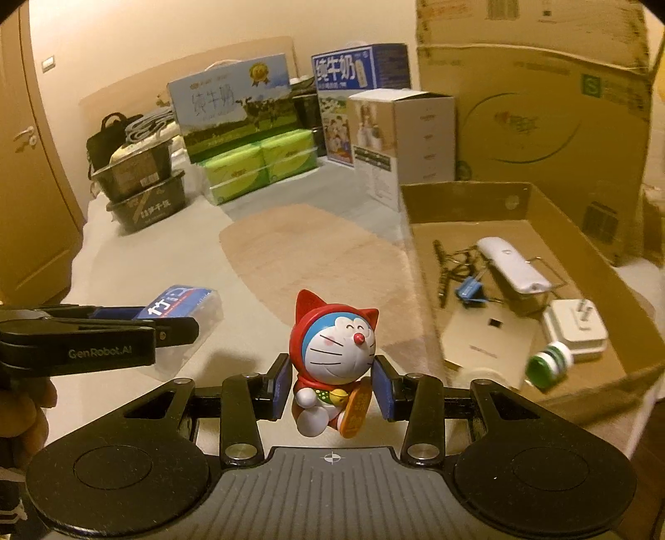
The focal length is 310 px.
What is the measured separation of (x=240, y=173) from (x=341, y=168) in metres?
0.23

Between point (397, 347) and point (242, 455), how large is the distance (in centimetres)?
23.9

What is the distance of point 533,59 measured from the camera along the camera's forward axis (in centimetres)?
25.9

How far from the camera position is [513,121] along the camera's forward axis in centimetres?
34.5

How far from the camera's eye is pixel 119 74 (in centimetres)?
107.1

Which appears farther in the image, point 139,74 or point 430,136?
point 139,74

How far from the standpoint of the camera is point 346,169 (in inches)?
25.86

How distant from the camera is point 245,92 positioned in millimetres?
564

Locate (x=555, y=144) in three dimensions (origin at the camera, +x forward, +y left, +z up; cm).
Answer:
(30.7, -30.5, 19.5)

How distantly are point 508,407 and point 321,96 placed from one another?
72.8cm

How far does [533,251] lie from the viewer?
13.83 inches

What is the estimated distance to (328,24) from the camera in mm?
1218

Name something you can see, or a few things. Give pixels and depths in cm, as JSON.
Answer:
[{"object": "open cardboard tray", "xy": [470, 204], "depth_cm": 40.7}, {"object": "floss box", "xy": [183, 305], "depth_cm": 20.7}, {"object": "cat figurine", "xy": [335, 357], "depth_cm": 12.4}, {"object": "white plug", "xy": [576, 326], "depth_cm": 21.9}, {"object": "green-capped bottle", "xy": [549, 364], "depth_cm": 20.2}]

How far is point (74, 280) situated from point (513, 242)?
803mm

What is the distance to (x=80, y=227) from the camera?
52.85 inches

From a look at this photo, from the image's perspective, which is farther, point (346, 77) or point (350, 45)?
point (350, 45)

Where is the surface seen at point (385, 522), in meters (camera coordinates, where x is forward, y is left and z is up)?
(0.039, -0.009, -0.038)

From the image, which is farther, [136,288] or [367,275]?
[136,288]
